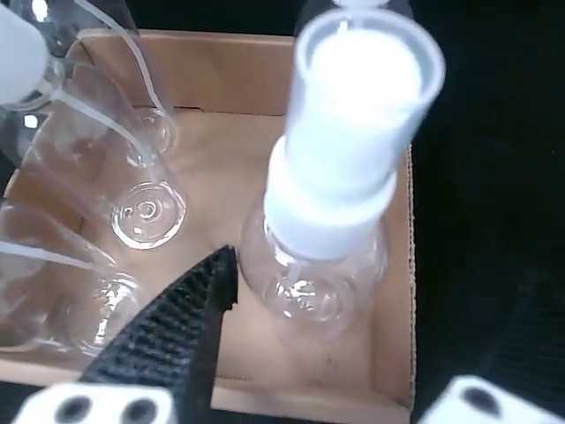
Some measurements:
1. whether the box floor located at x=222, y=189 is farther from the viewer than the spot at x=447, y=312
yes
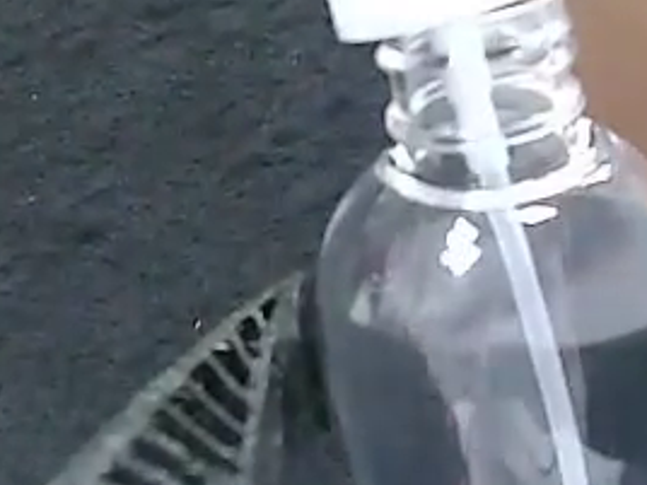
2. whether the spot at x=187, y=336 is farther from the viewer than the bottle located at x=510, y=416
yes
